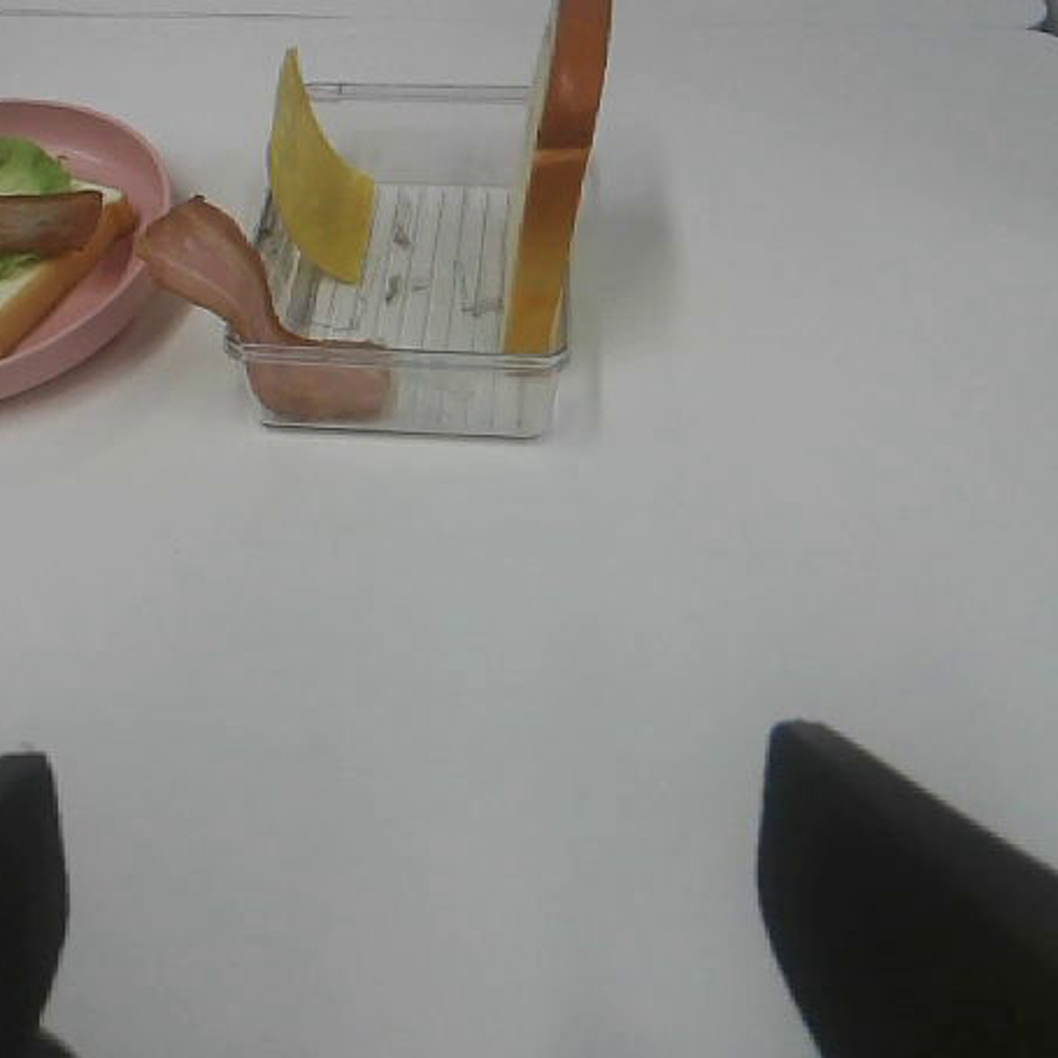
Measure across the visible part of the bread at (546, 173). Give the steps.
Real size: about 2.1 cm
Edge pixels: (524, 170), (581, 180)
Size in pixels = sqrt((581 - 524)^2 + (180 - 170)^2) = 58 px
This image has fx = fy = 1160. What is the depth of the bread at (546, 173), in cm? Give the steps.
Depth = focal length * real size / size in pixels = 1160 * 2.1 / 58 = 42.0 cm
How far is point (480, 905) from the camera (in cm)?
34.9
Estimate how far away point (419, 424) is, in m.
0.469
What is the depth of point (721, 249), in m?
0.542
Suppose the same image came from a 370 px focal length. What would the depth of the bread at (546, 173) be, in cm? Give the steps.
Depth = focal length * real size / size in pixels = 370 * 2.1 / 58 = 13.4 cm
